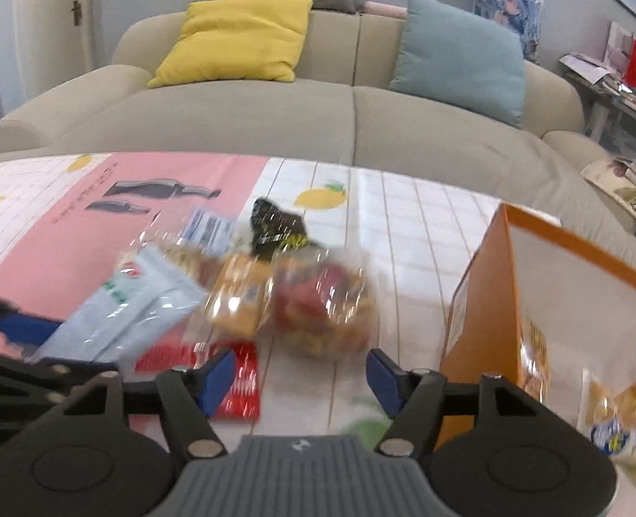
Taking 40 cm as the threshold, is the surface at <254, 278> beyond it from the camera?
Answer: no
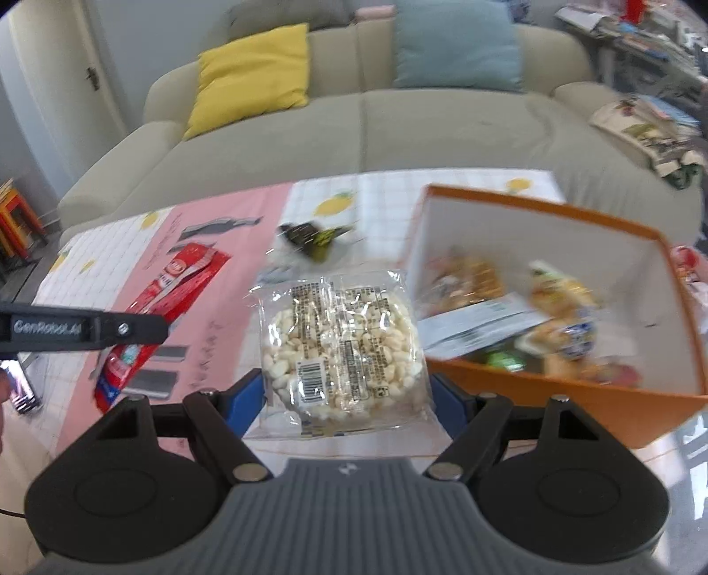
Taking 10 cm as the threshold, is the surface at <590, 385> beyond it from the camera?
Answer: yes
